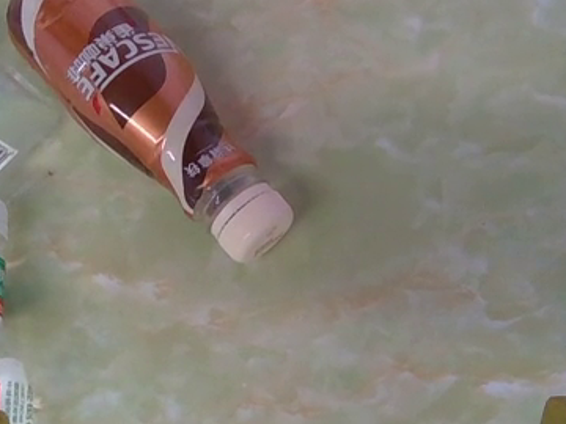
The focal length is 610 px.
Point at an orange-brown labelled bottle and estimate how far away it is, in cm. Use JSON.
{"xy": [118, 73], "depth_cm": 25.5}
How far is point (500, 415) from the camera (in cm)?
22.1
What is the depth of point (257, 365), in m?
0.25
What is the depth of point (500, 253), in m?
0.24
